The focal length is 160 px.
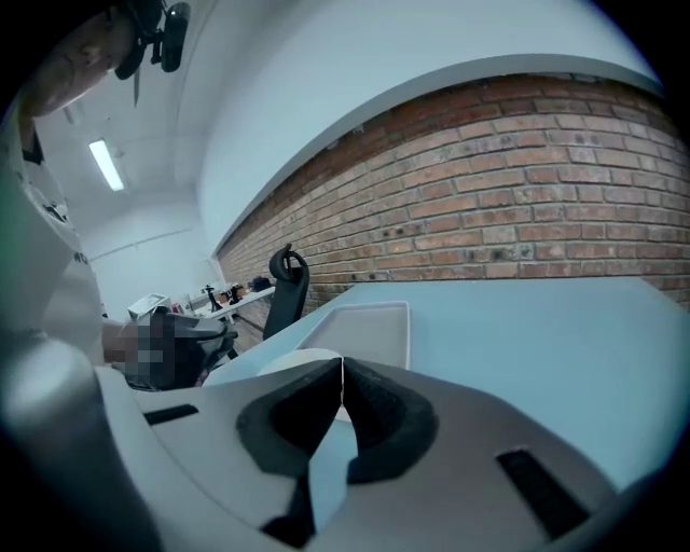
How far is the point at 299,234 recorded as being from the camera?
1008 millimetres

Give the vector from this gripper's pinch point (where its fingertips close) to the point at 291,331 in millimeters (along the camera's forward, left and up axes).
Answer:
(365, 152, -112)

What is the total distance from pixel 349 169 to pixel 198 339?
78.4 centimetres

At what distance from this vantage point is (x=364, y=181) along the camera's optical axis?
638 mm

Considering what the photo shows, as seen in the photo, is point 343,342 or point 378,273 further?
point 378,273

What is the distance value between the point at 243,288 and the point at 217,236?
129.8cm

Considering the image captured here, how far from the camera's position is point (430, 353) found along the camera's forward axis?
264 millimetres

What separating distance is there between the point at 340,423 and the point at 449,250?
597 mm

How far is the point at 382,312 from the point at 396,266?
30.8 cm

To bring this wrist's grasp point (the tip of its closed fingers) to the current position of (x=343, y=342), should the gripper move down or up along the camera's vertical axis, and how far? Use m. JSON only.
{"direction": "down", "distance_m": 0.089}

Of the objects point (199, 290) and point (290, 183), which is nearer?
point (290, 183)

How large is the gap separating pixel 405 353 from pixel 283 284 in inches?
29.23

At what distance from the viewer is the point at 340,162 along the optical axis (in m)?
0.672

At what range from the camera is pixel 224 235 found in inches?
66.30

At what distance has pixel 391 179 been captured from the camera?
569 millimetres

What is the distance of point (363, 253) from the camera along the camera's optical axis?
759mm

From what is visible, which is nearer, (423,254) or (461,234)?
(461,234)

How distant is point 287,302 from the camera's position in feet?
2.298

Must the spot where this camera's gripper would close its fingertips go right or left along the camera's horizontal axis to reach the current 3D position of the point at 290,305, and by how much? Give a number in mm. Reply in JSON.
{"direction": "left", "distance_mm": 215}

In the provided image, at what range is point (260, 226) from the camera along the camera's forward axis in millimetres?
1303

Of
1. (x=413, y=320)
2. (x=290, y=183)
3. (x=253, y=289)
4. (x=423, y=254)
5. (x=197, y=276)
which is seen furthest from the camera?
(x=197, y=276)

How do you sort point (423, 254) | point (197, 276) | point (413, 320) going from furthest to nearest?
point (197, 276) → point (423, 254) → point (413, 320)

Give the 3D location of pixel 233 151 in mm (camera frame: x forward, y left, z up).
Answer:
(1003, 923, 1055)

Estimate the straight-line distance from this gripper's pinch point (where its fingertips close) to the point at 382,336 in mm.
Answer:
251

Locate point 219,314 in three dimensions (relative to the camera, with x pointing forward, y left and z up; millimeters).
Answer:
(969, 874, -258)

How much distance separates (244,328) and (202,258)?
1742 millimetres

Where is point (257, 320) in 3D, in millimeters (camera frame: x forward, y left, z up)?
(2243, 1304, -650)
